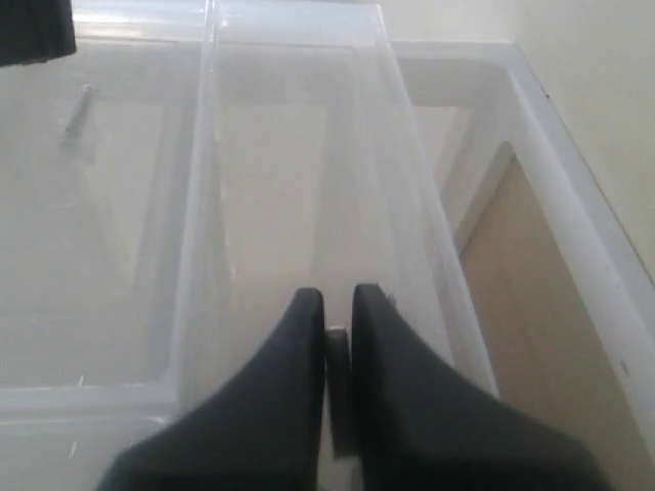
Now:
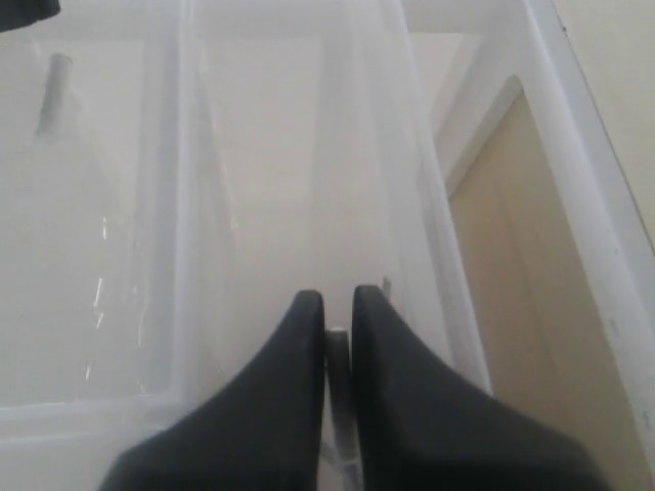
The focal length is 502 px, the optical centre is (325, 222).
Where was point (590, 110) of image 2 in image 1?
[578, 162]
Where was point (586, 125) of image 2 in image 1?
[577, 175]
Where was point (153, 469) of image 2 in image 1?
on the gripper
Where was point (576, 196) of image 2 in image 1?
[574, 241]
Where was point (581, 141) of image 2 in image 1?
[574, 189]
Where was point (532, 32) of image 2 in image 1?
[519, 100]
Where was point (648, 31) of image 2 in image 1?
[624, 84]
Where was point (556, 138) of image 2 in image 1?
[549, 190]
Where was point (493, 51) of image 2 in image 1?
[485, 122]
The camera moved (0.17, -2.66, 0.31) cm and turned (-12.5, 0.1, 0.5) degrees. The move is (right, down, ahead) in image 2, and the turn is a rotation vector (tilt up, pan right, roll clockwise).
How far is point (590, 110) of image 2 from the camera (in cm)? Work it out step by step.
Match in image 1: (578, 162)
Lens distortion: small
Corrected for the turn = (578, 162) rotated by (12.5, -0.1, -0.5) degrees = (589, 44)
Disparity in y = 44 − 110 = -66 px
Pixels from centre = 44 − 222 = -178 px
Depth = (focal length × move down − pixels from centre × move ahead) ÷ disparity = (502 × (-2.66) − (-178) × 0.31) ÷ (-66) = (-1335.32 − (-55.18)) ÷ (-66) = -1280.14 ÷ (-66) = 19.4 cm
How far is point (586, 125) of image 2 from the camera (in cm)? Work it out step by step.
Match in image 1: (577, 175)
Lens distortion: small
Corrected for the turn = (577, 175) rotated by (12.5, -0.1, -0.5) degrees = (587, 58)
Disparity in y = 58 − 125 = -67 px
Pixels from centre = 58 − 222 = -164 px
Depth = (focal length × move down − pixels from centre × move ahead) ÷ disparity = (502 × (-2.66) − (-164) × 0.31) ÷ (-67) = (-1335.32 − (-50.84)) ÷ (-67) = -1284.48 ÷ (-67) = 19.2 cm
